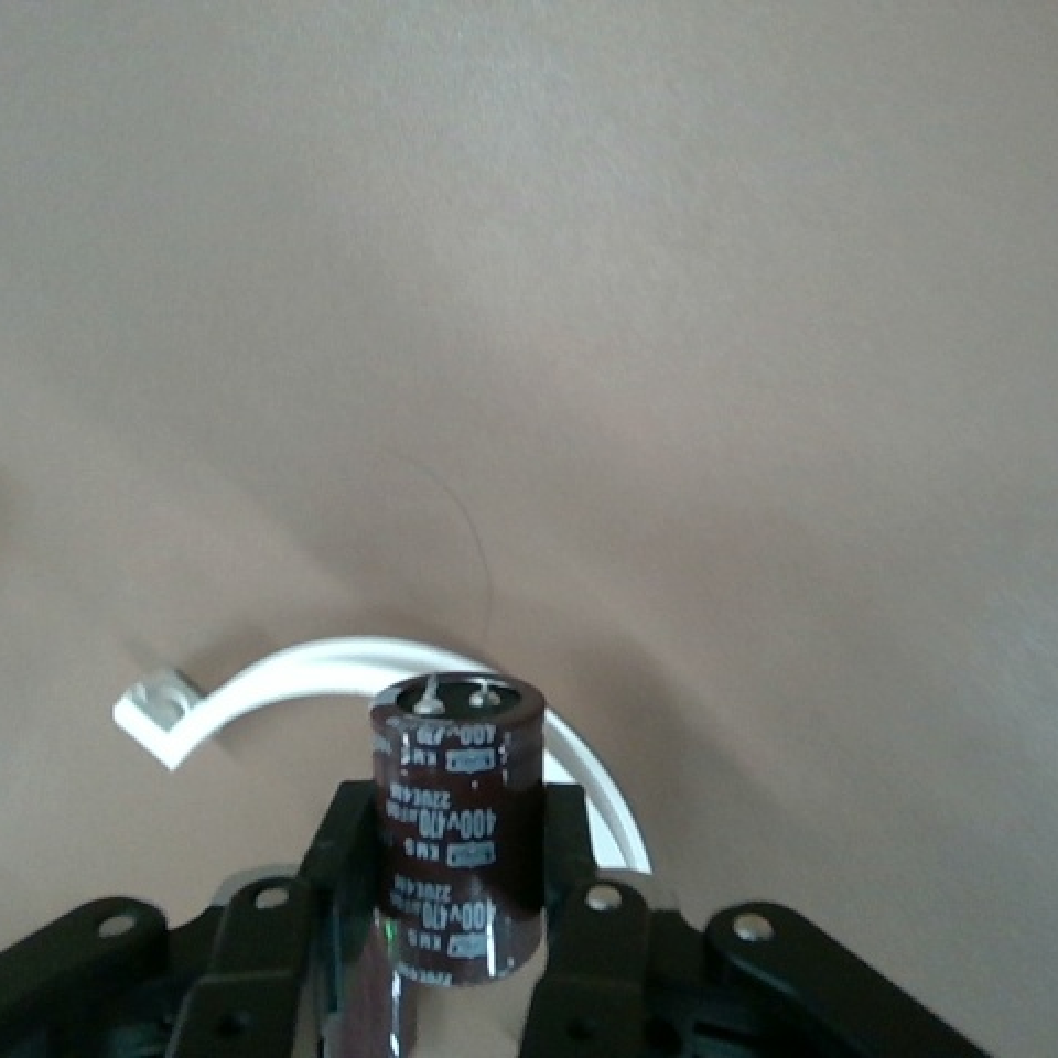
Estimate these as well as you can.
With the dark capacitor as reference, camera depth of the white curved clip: farther.
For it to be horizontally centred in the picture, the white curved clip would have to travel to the right.
